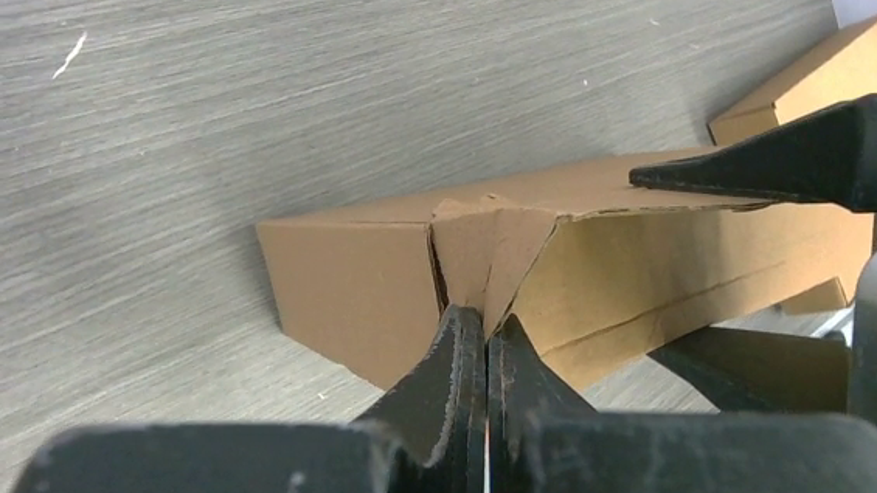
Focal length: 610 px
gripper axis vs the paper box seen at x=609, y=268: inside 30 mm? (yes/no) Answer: No.
